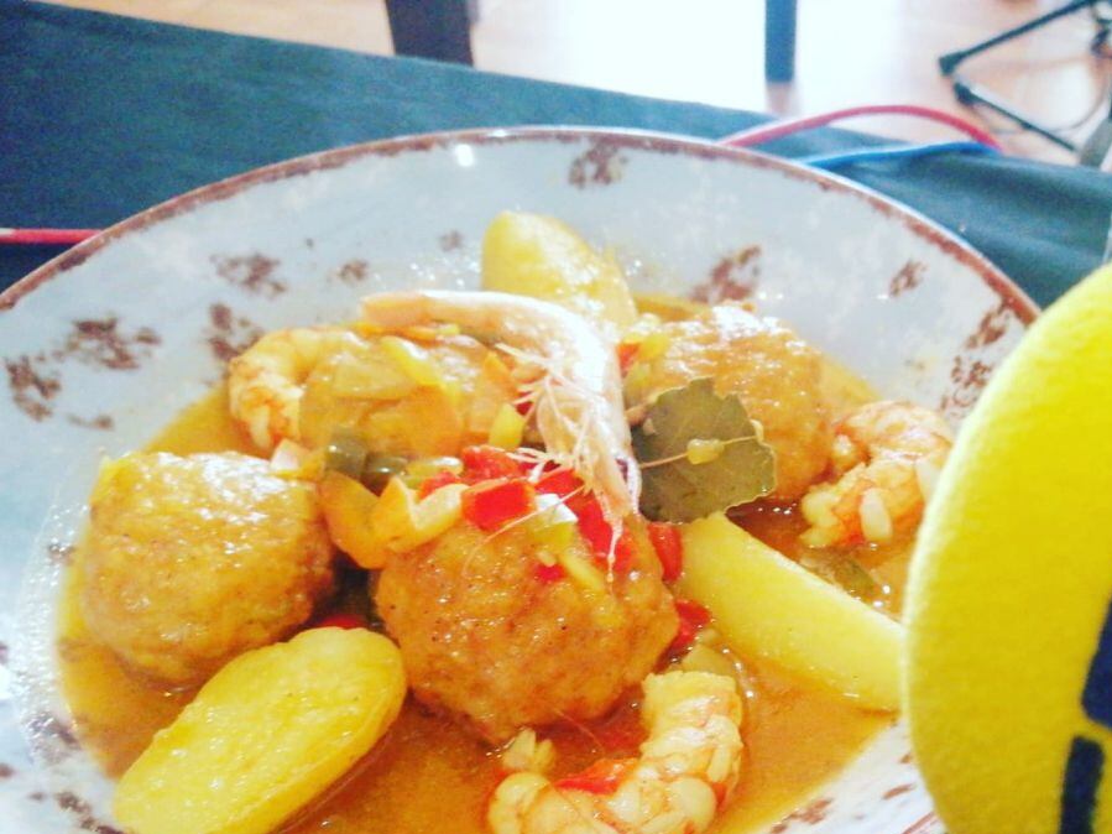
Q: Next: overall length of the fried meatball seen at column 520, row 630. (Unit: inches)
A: 2.2
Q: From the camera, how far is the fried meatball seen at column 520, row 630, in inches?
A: 13.8
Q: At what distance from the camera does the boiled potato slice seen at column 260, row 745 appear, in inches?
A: 13.6
